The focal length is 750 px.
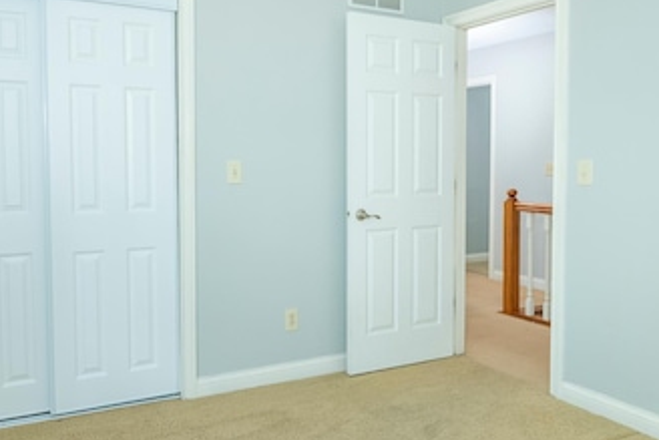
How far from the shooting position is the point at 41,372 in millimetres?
3383

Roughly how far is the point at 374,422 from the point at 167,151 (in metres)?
1.59

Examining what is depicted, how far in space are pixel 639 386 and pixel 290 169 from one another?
78.3 inches

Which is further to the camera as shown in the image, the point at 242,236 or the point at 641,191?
the point at 242,236

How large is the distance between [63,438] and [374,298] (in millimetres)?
1747

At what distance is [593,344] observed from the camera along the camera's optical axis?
3.40 m

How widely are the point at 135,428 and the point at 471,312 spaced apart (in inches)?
132

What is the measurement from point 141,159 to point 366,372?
1.62 metres

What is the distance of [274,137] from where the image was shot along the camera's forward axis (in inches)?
153

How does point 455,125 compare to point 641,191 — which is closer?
point 641,191

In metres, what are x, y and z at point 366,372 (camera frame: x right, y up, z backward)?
(0.21, -0.84, -4.06)

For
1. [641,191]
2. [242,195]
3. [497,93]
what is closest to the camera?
[641,191]

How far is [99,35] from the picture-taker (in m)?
3.46

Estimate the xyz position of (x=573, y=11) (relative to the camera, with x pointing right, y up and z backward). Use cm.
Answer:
(112, 94, -350)

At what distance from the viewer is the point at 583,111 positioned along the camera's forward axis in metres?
3.45

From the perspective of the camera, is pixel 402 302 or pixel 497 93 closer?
pixel 402 302

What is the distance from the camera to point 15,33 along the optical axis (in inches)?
130

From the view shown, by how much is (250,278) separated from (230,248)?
189 millimetres

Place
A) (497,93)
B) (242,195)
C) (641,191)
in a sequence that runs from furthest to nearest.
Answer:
(497,93), (242,195), (641,191)

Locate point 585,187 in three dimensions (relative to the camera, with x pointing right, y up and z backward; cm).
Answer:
(118, 14, -344)

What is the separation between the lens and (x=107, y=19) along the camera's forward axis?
3.48 meters

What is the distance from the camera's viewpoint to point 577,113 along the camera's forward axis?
11.4 feet

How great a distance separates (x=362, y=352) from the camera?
160 inches
